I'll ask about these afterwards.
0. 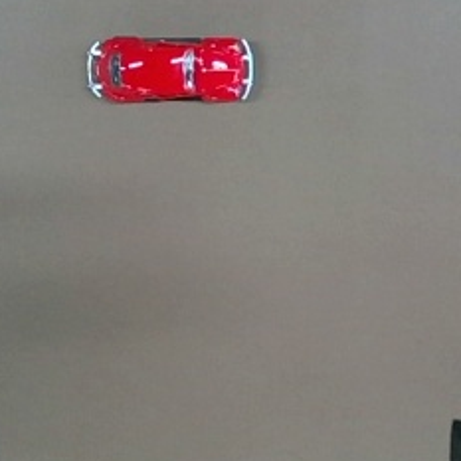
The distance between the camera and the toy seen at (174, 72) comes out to 0.534 meters.
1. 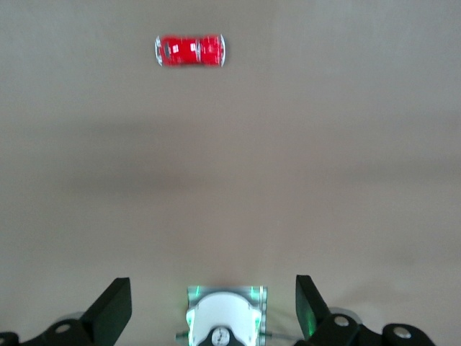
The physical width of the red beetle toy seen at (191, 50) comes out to 0.044 meters.
